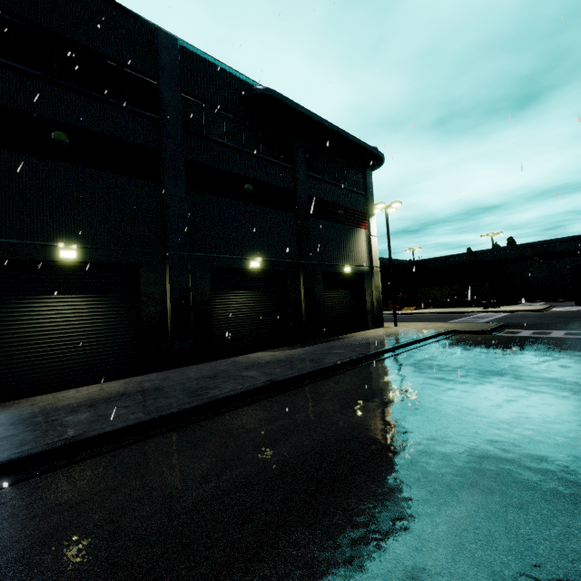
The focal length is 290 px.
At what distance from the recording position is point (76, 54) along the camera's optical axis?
1095 centimetres

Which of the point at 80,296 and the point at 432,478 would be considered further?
the point at 80,296

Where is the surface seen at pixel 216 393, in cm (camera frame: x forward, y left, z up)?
(818, 208, -290)

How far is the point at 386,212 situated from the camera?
23.8m

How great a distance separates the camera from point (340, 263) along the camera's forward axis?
2064cm

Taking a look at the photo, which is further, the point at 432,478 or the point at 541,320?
the point at 541,320

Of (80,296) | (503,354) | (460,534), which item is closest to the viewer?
(460,534)

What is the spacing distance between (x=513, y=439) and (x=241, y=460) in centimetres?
479

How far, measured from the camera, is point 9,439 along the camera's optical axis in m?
5.90

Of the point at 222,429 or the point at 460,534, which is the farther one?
the point at 222,429

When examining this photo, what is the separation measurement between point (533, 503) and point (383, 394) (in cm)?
443

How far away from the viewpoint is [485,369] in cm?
980

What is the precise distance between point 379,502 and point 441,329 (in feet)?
58.8

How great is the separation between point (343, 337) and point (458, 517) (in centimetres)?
1552

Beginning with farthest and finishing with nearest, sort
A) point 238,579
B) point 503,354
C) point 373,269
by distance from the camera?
point 373,269, point 503,354, point 238,579

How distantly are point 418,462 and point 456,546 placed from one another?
1.60 meters

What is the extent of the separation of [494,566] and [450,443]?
2.51m

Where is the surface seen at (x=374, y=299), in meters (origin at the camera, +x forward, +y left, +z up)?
(23.05, -6.66, -0.68)

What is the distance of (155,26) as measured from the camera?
41.8ft

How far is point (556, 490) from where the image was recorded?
149 inches

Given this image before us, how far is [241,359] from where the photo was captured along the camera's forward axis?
1338 cm

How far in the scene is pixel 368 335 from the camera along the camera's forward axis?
19.0m

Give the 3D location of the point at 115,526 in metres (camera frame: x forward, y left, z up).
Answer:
(3.64, 2.19, -2.97)
